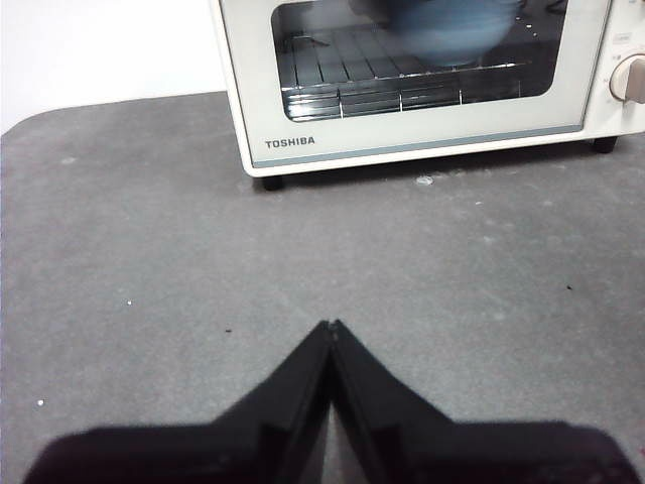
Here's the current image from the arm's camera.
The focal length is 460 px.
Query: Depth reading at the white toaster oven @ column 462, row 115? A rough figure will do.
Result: ~39 centimetres
